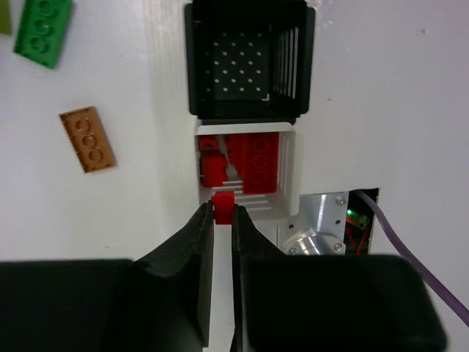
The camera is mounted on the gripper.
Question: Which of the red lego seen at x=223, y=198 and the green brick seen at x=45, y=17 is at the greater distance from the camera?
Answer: the green brick

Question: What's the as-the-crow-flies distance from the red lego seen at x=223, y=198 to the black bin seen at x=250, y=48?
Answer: 8 inches

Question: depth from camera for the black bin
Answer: 11 inches

